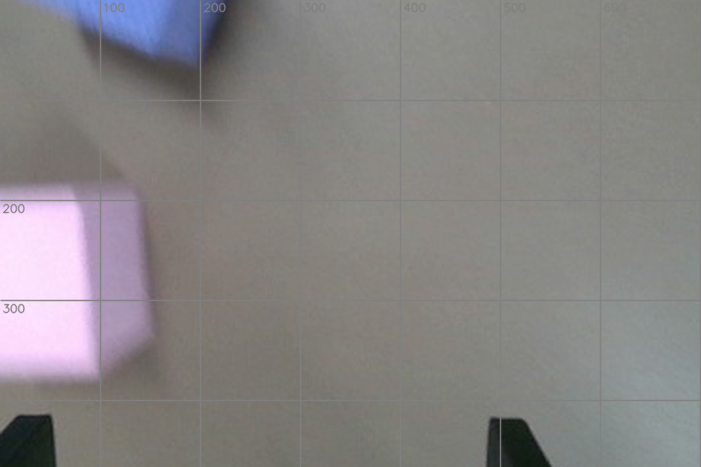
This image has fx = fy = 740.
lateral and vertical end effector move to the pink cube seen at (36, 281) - 9.1cm to the left, 1.7cm up.
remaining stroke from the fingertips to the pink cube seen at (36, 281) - 10.2cm.
